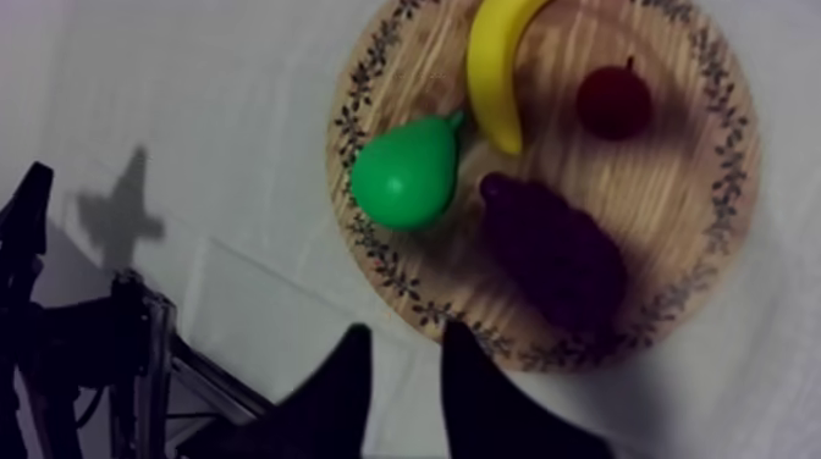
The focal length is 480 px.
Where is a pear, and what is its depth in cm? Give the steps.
Pixel: (407, 171)
Edge pixels: (398, 230), (408, 122)
Apparent size = sqrt((408 - 398)^2 + (230 - 122)^2) = 108 px
True size: about 7.2 cm
Depth = focal length * true size / apparent size = 480 * 7.2 / 108 = 32.0 cm
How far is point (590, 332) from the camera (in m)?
0.298
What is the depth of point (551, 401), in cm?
31.9
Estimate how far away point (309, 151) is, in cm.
38.5
